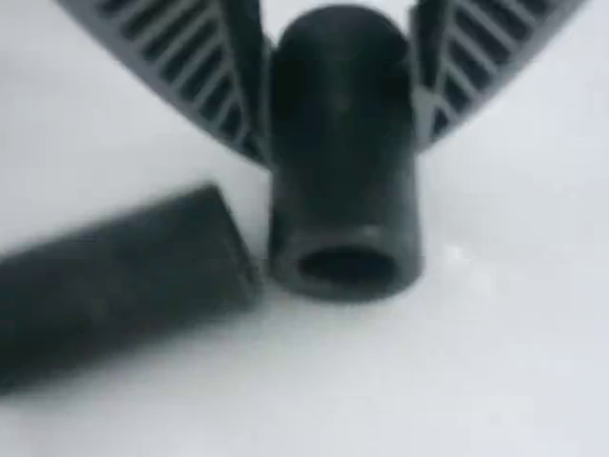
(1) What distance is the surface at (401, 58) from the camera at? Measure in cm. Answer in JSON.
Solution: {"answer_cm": 9.6}
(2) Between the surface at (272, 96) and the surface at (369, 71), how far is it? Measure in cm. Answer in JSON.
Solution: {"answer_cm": 2.3}
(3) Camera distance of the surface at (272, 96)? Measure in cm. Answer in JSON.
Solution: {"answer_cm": 10.0}
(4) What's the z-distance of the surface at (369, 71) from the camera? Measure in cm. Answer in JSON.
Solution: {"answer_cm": 9.2}
